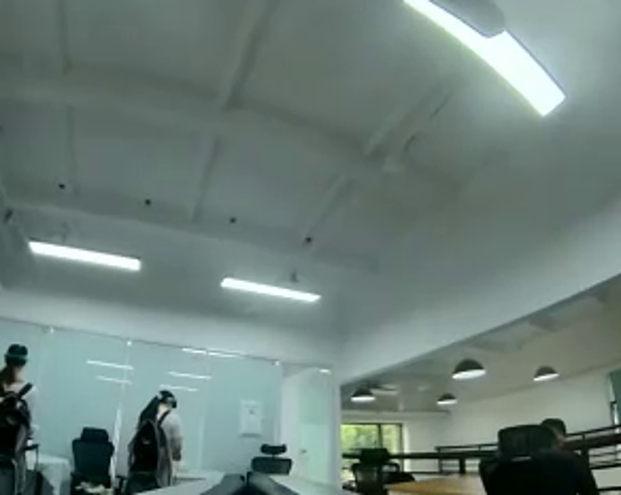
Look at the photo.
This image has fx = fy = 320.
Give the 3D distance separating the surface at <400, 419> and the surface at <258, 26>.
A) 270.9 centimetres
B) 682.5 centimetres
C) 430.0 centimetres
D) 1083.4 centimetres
B
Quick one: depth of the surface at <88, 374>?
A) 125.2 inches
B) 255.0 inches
A
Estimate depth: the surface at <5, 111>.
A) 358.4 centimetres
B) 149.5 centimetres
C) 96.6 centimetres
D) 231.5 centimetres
D
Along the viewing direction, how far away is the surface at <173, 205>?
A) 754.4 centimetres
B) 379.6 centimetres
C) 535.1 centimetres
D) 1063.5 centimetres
B
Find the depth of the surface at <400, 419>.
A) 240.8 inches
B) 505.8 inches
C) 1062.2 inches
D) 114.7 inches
A
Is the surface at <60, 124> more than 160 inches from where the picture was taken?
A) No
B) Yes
A
